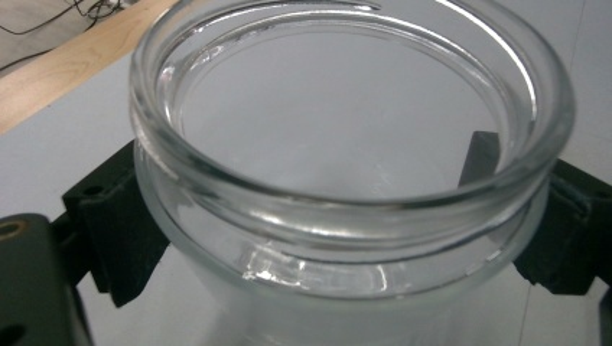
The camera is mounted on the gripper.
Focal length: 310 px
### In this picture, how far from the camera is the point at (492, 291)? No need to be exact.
Approximately 0.14 metres

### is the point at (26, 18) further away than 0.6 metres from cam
Yes

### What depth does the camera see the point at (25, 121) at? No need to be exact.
Approximately 0.20 metres

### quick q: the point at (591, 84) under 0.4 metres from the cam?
Yes

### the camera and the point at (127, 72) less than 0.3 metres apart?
Yes

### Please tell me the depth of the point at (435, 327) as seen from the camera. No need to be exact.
Approximately 0.12 metres

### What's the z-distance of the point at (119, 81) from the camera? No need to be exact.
Approximately 0.22 metres

